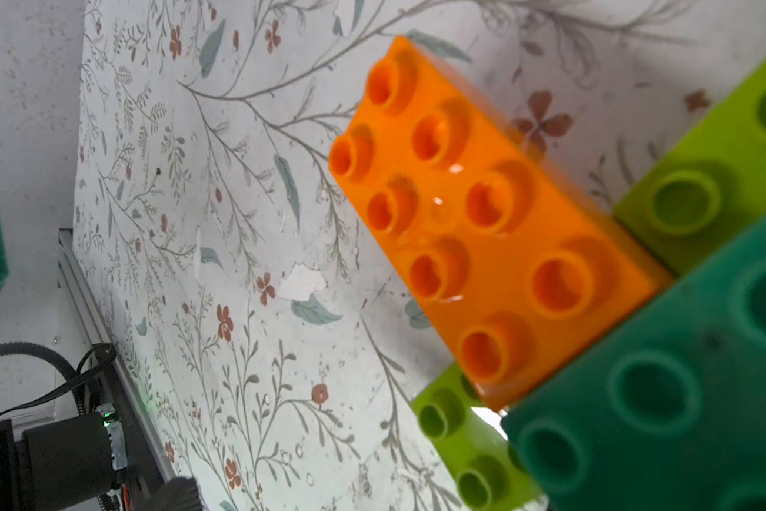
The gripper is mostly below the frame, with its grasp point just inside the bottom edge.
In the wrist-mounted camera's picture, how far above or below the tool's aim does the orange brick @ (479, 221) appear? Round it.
up 7 cm
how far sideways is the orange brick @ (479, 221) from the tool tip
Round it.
right 2 cm
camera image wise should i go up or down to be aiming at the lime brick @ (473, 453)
up
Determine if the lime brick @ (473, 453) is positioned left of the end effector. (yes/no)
no
